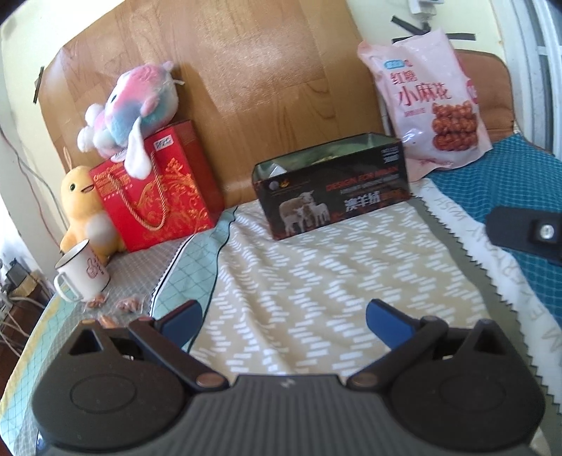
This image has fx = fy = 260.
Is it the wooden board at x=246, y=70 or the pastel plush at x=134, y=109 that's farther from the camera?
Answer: wooden board
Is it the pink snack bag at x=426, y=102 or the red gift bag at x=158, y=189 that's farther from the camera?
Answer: red gift bag
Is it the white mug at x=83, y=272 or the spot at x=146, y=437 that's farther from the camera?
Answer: white mug at x=83, y=272
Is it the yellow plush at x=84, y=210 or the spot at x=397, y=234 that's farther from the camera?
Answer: yellow plush at x=84, y=210
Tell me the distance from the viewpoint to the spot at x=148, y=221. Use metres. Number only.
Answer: 0.445
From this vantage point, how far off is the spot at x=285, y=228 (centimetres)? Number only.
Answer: 33.9
